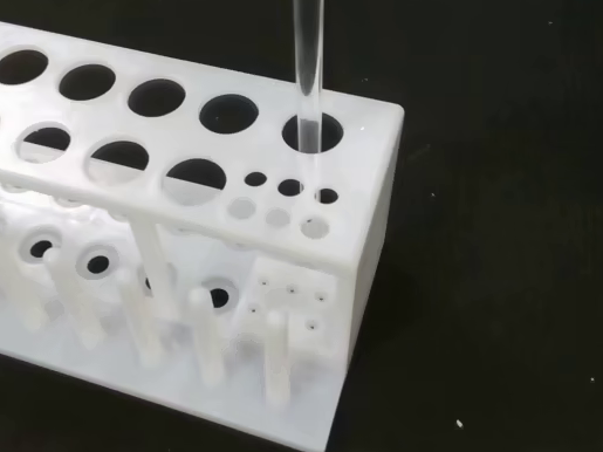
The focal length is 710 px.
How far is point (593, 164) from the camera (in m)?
0.345
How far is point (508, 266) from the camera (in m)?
0.313
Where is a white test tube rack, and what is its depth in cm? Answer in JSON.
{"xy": [134, 198], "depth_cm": 23.2}
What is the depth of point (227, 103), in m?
0.267
